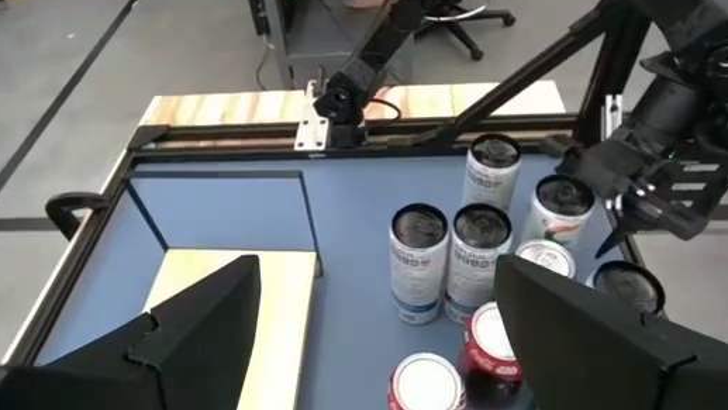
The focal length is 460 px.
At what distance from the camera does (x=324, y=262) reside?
0.606 meters

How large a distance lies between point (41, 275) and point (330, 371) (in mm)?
1534

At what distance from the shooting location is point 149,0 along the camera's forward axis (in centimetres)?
311.9

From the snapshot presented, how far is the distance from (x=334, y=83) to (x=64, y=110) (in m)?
2.219

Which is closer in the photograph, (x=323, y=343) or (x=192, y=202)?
(x=323, y=343)

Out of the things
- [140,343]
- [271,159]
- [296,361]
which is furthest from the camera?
[271,159]

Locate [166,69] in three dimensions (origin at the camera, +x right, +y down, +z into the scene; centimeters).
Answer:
(-110.3, -75.5, 245.6)

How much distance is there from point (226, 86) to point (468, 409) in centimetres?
217.1

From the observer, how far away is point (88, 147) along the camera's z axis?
2.030m

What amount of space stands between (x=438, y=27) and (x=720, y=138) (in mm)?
2235

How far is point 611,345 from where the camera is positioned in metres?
0.070

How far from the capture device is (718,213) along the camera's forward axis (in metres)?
1.783

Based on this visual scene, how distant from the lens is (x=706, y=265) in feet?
5.355

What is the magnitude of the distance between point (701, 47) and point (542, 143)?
0.292m

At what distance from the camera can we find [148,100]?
2260mm

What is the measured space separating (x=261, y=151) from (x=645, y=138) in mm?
524

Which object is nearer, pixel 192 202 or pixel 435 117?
pixel 192 202

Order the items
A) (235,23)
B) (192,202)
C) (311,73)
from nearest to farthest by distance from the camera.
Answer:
(192,202), (311,73), (235,23)

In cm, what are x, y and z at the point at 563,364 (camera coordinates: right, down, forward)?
(3.5, 2.8, 8.2)

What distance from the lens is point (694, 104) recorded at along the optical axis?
1.479ft

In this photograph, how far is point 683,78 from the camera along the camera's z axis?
0.444 m

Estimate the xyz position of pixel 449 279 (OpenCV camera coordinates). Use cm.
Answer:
(8.9, 7.9, 49.0)

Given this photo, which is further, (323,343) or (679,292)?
(679,292)
